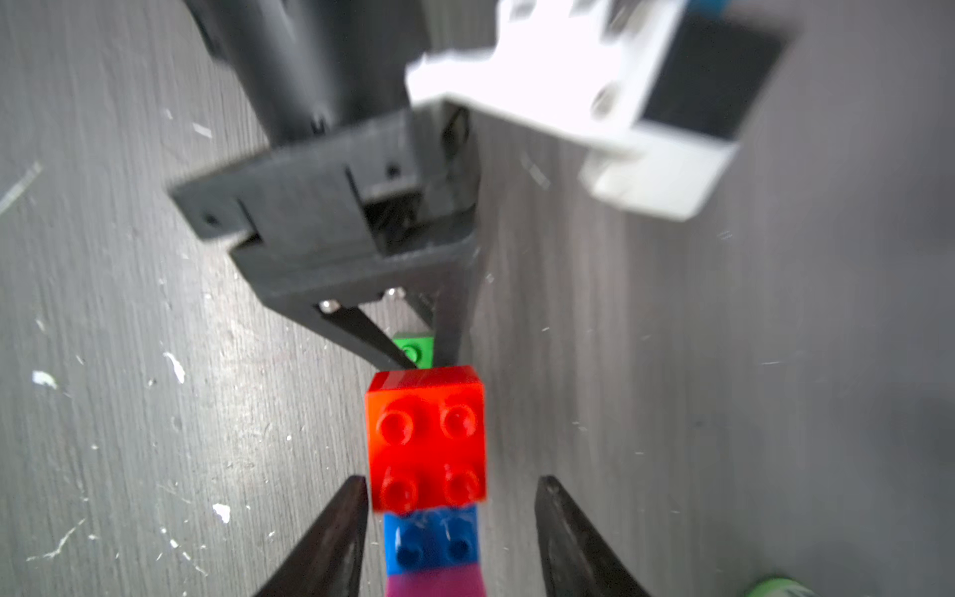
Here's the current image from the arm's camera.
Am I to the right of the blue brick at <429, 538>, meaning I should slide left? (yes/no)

yes

